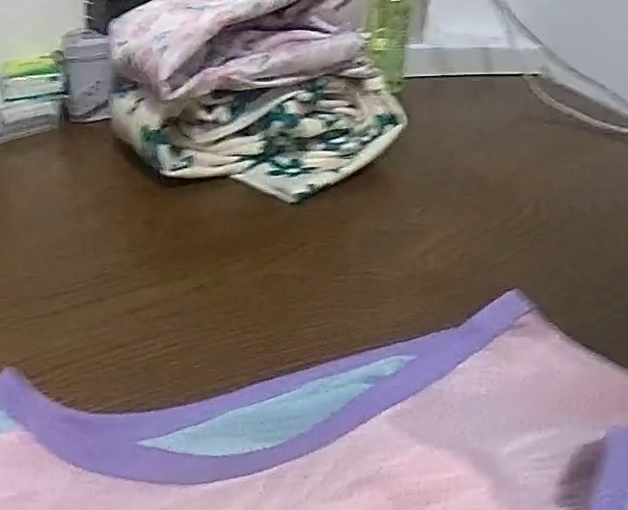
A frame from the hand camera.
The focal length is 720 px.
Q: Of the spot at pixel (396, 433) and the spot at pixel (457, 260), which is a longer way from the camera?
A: Measured from the camera, the farther of the spot at pixel (396, 433) and the spot at pixel (457, 260) is the spot at pixel (457, 260).
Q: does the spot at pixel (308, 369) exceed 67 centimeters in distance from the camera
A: No
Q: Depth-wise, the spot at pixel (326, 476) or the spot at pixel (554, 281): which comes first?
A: Depth-wise, of the spot at pixel (326, 476) and the spot at pixel (554, 281), the nearer is the spot at pixel (326, 476).
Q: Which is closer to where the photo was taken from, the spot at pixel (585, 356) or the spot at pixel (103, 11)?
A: Between the spot at pixel (585, 356) and the spot at pixel (103, 11), the one closer to the camera is the spot at pixel (585, 356).
